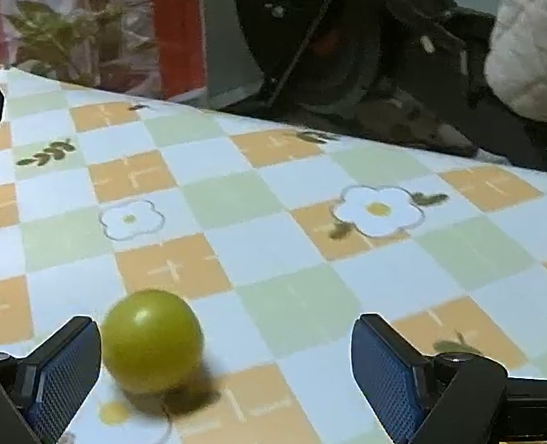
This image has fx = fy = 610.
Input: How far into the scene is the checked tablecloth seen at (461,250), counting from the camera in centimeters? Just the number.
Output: 34.5
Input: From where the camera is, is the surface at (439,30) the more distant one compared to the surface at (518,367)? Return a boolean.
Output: true
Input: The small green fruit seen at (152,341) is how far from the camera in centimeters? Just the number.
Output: 25.1
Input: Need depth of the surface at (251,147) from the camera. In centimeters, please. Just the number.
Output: 44.9
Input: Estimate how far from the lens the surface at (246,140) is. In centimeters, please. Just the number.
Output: 45.5
